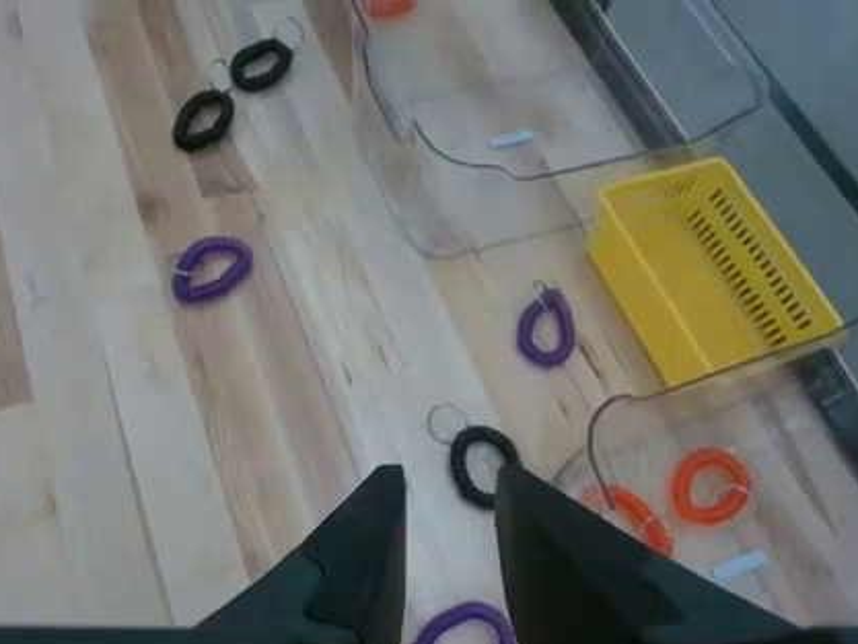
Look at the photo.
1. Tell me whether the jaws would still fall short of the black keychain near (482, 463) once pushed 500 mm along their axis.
No.
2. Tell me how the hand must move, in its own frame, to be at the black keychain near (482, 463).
Right 47 mm; down 140 mm; forward 269 mm.
